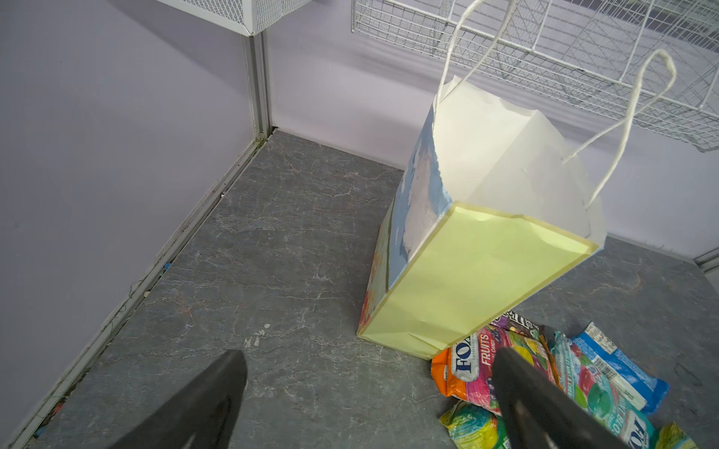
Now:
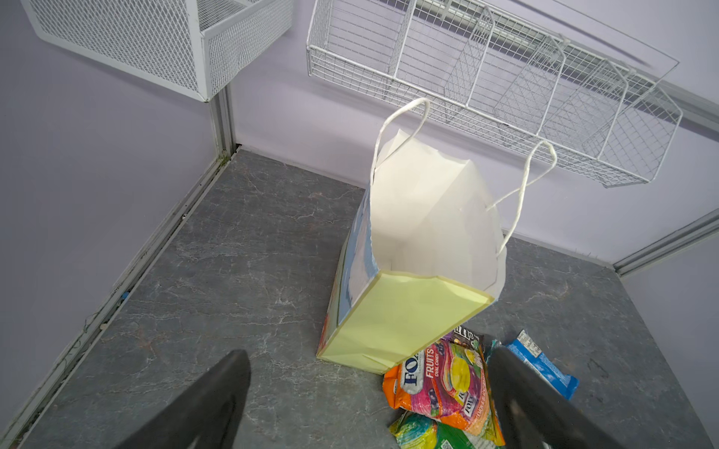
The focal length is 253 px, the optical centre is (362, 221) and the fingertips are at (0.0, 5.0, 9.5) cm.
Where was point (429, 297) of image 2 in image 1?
[510, 245]
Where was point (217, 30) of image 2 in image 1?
out of view
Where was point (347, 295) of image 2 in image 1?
[402, 251]
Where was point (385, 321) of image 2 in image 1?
[447, 282]
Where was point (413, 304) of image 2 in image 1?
[487, 256]
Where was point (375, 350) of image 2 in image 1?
[426, 326]
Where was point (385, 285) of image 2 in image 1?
[458, 224]
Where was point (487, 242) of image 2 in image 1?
[569, 195]
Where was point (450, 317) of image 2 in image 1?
[532, 276]
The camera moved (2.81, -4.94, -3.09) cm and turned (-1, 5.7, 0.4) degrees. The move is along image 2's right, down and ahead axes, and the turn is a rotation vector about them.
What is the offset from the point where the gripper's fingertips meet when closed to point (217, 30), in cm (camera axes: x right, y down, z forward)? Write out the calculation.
In image 1: out of view, so can't triangulate
Depth ≈ 21.8 cm
Right of the camera ≈ -12.6 cm
Down from the camera ≈ -15.5 cm
Offset = (right, down, depth) − fingertips = (-12.6, -15.5, 21.8) − (0.0, 5.0, 9.5) = (-12.6, -20.5, 12.3) cm
Between the fingers? no
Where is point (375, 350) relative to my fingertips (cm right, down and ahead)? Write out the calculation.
In image 1: (426, 326)
Lens distortion: small, but non-square pixels can throw off triangulation
Depth ≈ 32.5 cm
Right of the camera ≈ 1.6 cm
Down from the camera ≈ 15.6 cm
Offset = (right, down, depth) − fingertips = (1.6, 15.6, 32.5) − (0.0, 5.0, 9.5) = (1.6, 10.6, 23.0) cm
Between the fingers? no
